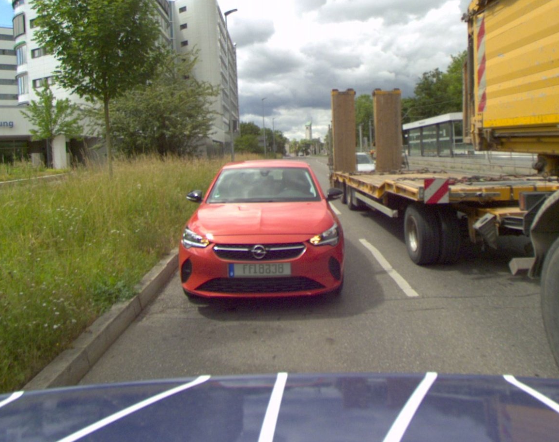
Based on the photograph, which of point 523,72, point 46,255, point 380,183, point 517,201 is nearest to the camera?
point 523,72

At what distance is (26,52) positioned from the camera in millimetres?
46157

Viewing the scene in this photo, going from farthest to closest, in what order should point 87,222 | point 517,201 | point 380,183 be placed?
point 380,183 > point 87,222 > point 517,201

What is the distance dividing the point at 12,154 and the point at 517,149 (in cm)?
4788

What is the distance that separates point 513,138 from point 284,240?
216cm

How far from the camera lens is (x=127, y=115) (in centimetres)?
1989

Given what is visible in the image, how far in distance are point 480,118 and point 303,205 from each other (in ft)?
10.3

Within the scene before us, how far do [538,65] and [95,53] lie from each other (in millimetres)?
9905

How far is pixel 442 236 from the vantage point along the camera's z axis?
5344 mm

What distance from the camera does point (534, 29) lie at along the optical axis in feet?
8.19

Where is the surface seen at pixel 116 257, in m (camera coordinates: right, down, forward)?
(-1.95, 0.41, 5.46)

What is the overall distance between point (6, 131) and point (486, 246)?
3979cm

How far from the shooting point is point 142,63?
11.4m

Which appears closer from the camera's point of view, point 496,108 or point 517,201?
point 496,108

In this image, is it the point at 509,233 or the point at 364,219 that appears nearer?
the point at 509,233

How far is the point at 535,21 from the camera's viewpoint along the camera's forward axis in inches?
96.9

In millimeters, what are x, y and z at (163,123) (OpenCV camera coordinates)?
(-5113, -4303, 19042)

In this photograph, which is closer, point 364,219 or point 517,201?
point 517,201

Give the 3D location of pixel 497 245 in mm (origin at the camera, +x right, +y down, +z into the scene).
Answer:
(2346, 240, 4793)

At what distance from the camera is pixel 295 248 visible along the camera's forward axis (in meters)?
4.21

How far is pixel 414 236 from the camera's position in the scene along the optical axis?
570 centimetres

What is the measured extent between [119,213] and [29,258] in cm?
182

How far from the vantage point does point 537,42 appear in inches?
97.5
